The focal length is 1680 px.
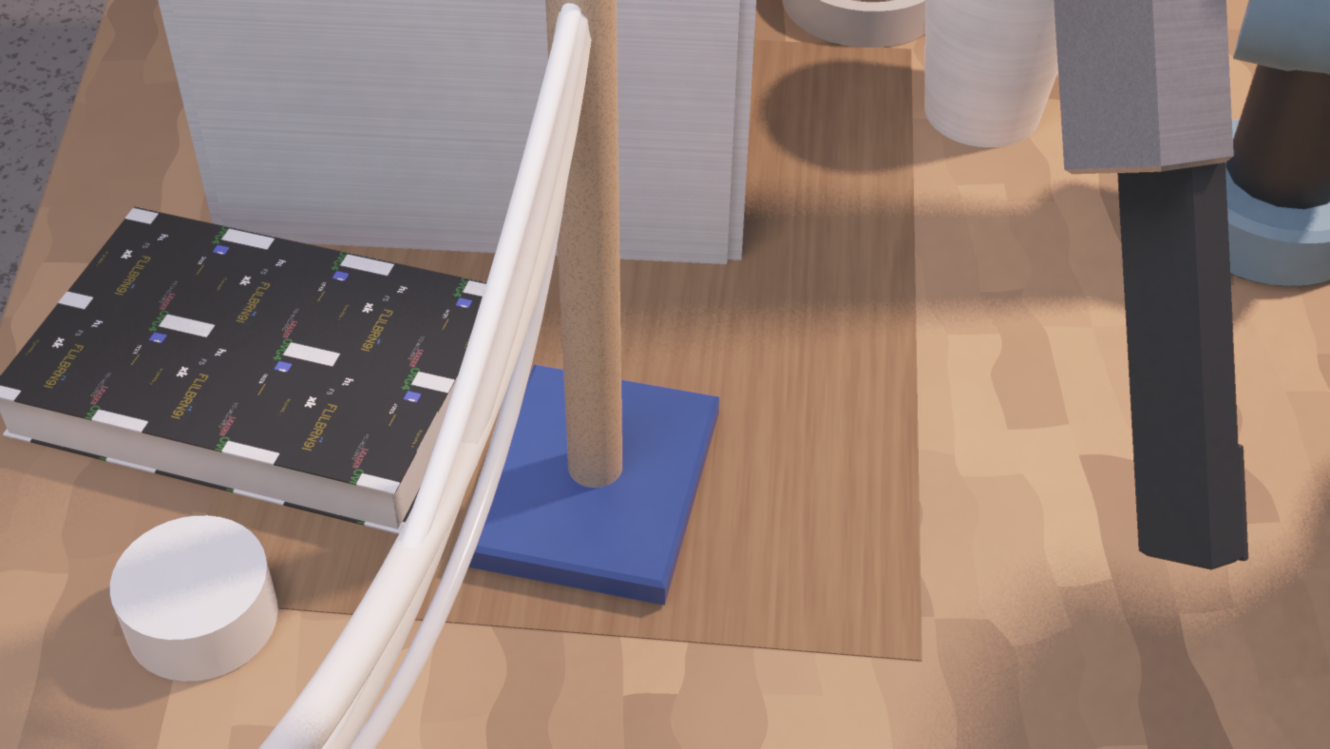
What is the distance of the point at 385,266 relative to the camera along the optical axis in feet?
2.521

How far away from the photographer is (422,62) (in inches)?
28.99

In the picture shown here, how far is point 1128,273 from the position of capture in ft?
1.041

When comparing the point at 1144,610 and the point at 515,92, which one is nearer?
the point at 1144,610

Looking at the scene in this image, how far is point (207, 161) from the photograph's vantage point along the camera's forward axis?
2.590ft

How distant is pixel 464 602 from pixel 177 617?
0.363 ft

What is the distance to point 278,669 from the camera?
650 millimetres

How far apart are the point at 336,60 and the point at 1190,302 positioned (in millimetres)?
511

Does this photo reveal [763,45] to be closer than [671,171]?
No

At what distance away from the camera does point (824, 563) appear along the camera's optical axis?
687 mm

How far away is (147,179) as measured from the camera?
0.853 meters

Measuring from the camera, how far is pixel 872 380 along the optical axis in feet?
2.490

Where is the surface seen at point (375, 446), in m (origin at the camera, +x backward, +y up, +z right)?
(-0.693, -0.030, -0.119)

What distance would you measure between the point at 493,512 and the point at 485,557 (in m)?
0.020

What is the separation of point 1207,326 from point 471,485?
17.72 inches

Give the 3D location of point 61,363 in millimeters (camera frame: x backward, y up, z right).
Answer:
(-724, 5, -260)

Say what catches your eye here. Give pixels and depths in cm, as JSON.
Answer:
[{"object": "cap", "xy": [195, 598], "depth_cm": 63.8}]

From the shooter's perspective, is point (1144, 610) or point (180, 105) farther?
point (180, 105)
